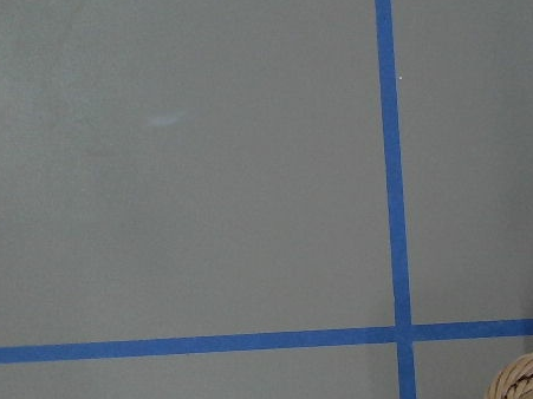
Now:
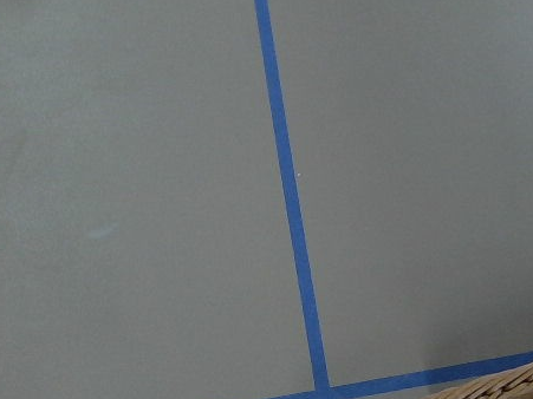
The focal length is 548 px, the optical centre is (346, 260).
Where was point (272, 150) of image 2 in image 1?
[372, 45]
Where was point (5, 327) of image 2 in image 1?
[50, 216]
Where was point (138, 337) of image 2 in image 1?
[201, 244]
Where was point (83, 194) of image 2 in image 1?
[148, 72]
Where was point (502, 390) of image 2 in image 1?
out of view
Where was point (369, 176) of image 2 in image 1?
[483, 89]
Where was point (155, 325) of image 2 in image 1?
[220, 233]
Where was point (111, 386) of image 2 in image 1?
[166, 295]
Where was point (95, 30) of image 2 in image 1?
out of view
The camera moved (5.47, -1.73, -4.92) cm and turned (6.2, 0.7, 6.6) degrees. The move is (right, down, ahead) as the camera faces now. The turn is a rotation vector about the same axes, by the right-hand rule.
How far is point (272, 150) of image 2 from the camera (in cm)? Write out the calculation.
Match in image 1: (372, 45)
Lens distortion: small
Corrected for the turn = (372, 45) rotated by (-6.2, -0.7, -6.6) degrees = (344, 110)
Disparity in x = 344 − 272 = 72 px
Pixels from centre = 344 − 346 = -2 px
Depth = (focal length × move right − pixels from centre × move ahead) ÷ disparity = (548 × 5.47 − (-2) × (-4.92)) ÷ 72 = (2997.56 − 9.84) ÷ 72 = 2987.72 ÷ 72 = 41.5 cm
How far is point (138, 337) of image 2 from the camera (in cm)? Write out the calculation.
Match in image 1: (201, 244)
Lens distortion: small
Corrected for the turn = (201, 244) rotated by (-6.2, -0.7, -6.6) degrees = (196, 321)
Disparity in x = 196 − 138 = 58 px
Pixels from centre = 196 − 346 = -150 px
Depth = (focal length × move right − pixels from centre × move ahead) ÷ disparity = (548 × 5.47 − (-150) × (-4.92)) ÷ 58 = (2997.56 − 738) ÷ 58 = 2259.56 ÷ 58 = 39.0 cm
